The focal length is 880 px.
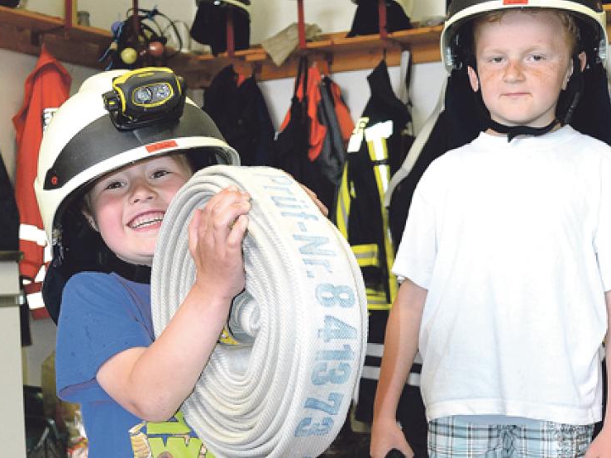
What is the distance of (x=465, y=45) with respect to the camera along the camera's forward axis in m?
2.55

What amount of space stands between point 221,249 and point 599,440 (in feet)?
4.07

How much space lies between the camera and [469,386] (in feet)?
7.11

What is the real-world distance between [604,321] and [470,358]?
34cm

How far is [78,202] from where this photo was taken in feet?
6.07

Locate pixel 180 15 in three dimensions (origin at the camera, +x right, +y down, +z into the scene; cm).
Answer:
(-90, -155, 641)

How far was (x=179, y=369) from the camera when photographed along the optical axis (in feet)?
4.25

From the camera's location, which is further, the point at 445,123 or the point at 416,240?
the point at 445,123

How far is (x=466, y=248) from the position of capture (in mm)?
2237

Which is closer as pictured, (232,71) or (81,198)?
(81,198)

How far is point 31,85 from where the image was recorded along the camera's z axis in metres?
4.97

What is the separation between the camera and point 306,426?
116 centimetres

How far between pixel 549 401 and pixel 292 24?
151 inches

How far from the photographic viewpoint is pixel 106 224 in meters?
1.71

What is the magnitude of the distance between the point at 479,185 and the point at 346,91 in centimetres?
337

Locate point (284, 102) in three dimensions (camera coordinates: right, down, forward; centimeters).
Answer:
(-14, -84, 584)

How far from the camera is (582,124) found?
2573mm

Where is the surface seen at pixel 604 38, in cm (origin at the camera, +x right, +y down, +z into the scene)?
(80, -51, 236)

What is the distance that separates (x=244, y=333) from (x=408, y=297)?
104cm

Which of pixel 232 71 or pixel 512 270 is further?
pixel 232 71

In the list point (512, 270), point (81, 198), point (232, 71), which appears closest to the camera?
point (81, 198)

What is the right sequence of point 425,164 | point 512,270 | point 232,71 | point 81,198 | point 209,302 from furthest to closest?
point 232,71, point 425,164, point 512,270, point 81,198, point 209,302

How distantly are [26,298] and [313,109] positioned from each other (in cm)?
194
